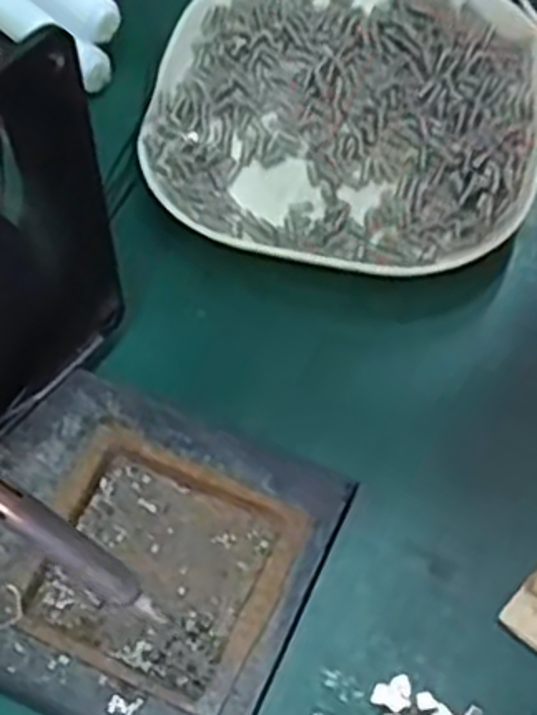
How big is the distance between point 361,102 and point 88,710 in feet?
0.806

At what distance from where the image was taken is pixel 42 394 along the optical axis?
31.2 centimetres

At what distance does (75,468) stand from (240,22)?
0.200m

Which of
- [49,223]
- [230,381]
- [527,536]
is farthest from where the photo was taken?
[230,381]

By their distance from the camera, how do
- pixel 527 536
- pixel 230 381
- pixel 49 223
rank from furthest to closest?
1. pixel 230 381
2. pixel 527 536
3. pixel 49 223

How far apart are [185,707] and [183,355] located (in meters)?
0.126

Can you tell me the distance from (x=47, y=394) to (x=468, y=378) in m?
0.142

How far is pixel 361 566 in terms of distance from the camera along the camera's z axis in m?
0.296

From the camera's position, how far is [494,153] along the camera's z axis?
1.183 ft

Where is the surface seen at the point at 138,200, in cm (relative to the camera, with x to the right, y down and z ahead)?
(-4.7, -5.6, 35.1)

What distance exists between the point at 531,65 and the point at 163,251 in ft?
0.507

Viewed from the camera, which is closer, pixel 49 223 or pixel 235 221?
pixel 49 223

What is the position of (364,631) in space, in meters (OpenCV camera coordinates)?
(0.029, 0.083, 0.286)

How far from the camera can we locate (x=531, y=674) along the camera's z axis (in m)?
0.277

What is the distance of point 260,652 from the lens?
0.884 feet

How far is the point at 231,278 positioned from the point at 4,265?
0.331 ft

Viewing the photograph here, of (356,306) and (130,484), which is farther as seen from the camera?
(356,306)

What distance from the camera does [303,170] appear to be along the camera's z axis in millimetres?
372

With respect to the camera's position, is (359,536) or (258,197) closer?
(359,536)

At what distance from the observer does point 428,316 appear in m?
0.342

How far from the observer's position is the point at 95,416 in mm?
308

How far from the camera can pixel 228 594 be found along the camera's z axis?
287 mm

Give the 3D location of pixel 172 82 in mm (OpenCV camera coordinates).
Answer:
(-37, -103, 376)
